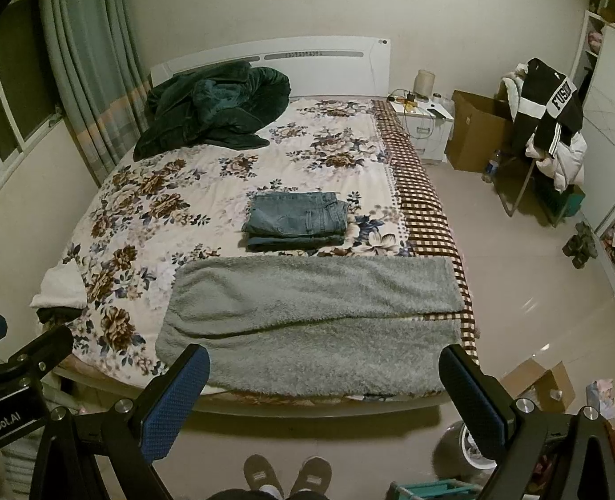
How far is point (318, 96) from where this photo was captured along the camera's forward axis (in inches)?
68.83

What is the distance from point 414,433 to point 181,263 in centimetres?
112.2

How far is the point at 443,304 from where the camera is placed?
26.53 inches

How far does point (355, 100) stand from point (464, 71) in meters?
0.894

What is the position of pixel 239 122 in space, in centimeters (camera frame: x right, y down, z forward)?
(-36.8, -68.3, 134.2)

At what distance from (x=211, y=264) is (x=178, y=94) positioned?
4.352ft

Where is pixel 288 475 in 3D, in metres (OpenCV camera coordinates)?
(-0.089, 0.877, 0.811)

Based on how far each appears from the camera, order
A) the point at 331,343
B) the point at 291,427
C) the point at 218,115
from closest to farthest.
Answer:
the point at 331,343 → the point at 291,427 → the point at 218,115

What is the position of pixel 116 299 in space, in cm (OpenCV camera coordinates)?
(-69.6, 16.6, 81.1)

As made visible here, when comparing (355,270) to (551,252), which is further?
(551,252)

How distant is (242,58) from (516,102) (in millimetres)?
1846

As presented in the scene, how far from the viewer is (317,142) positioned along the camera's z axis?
127.3 cm

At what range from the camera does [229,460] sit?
84.9cm

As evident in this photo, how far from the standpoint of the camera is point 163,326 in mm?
722

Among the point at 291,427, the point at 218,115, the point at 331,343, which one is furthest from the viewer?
the point at 218,115

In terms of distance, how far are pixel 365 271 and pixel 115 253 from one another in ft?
3.221

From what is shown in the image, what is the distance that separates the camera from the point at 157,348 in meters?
0.689

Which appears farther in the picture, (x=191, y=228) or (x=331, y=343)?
(x=191, y=228)

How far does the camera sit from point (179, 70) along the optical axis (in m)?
1.621

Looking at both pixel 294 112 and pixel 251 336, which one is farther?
pixel 294 112

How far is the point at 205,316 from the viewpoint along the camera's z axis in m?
0.725

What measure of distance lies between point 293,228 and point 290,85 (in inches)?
55.30

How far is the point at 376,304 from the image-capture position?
703mm
